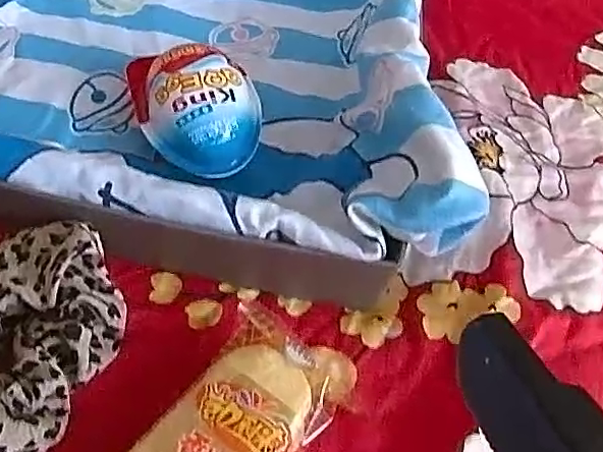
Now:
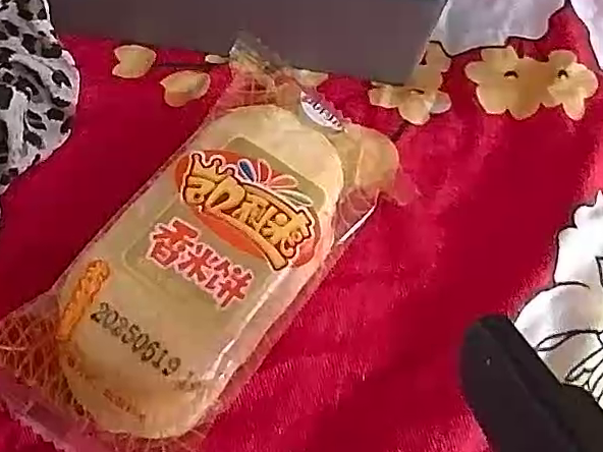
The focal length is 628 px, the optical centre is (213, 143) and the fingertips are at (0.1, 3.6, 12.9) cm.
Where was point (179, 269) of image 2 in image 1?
out of view
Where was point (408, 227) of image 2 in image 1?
[358, 428]
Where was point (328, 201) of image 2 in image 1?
[298, 417]
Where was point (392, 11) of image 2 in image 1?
[359, 273]
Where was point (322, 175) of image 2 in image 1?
[296, 400]
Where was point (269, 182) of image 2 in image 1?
[259, 406]
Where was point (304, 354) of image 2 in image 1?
out of view
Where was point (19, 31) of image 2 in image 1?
[82, 273]
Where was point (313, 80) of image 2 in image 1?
[299, 309]
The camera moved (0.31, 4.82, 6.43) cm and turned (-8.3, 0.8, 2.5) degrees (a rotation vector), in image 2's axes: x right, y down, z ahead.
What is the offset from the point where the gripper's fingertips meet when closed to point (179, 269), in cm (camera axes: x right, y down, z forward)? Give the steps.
In image 1: out of view, so can't triangulate
Estimated depth ≈ 12.5 cm
Right of the camera = (x - centre x) · depth / focal length = (179 - 213) · 12.5 / 628 = -0.7 cm
Down from the camera = (y - centre y) · depth / focal length = (269 - 143) · 12.5 / 628 = 2.5 cm
From the fingertips = (right, down, depth) - fingertips = (-0.7, 2.5, 12.5) - (0.1, 3.6, 12.9) = (-0.8, -1.1, -0.4) cm
Between the fingers? maybe
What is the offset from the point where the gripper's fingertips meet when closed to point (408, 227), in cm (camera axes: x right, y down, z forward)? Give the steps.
In image 1: (358, 428)
Lens distortion: too large to triangulate
Estimated depth ≈ 15.5 cm
Right of the camera ≈ 5.0 cm
Down from the camera ≈ 2.2 cm
From the fingertips = (right, down, depth) - fingertips = (5.0, 2.2, 15.5) - (0.1, 3.6, 12.9) = (4.9, -1.4, 2.6) cm
Between the fingers? no
